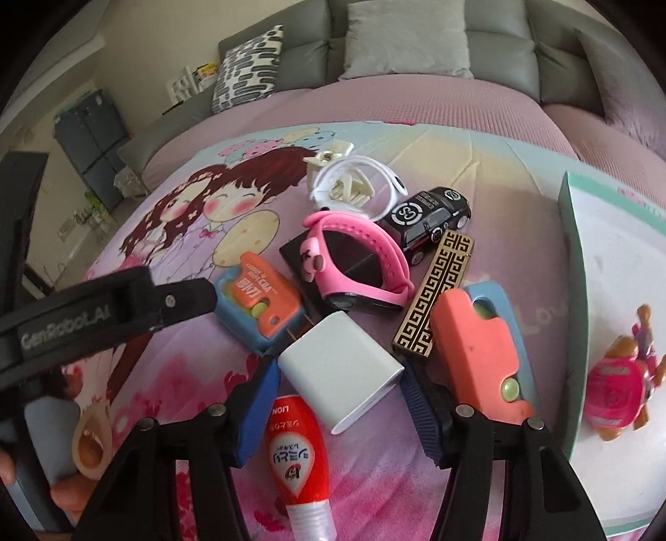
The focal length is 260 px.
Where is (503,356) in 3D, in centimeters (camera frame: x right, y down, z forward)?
(6.8, 2.6, 8.6)

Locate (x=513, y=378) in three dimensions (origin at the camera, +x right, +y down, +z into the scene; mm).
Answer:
(72, 35, 83)

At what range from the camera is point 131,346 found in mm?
172

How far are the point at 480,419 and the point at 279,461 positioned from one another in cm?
8.1

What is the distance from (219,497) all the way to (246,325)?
0.334ft

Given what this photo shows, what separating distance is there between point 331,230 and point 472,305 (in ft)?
0.249

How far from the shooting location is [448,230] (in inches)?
5.58

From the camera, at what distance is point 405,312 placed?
0.133 m

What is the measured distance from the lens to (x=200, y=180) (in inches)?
12.37

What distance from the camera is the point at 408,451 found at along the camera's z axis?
0.095 m

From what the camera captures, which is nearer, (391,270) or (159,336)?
(391,270)

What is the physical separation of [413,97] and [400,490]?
54.4 cm

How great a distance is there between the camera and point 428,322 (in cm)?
11.8

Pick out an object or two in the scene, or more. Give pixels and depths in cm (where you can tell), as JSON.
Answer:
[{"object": "white charger", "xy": [339, 368], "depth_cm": 10.2}, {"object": "tray", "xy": [616, 258]}]

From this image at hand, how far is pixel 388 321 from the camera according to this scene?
5.28 inches

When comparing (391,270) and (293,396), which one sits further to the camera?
(391,270)

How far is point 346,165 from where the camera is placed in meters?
0.150

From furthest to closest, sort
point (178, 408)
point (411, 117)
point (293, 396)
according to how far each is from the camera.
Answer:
point (411, 117) → point (178, 408) → point (293, 396)
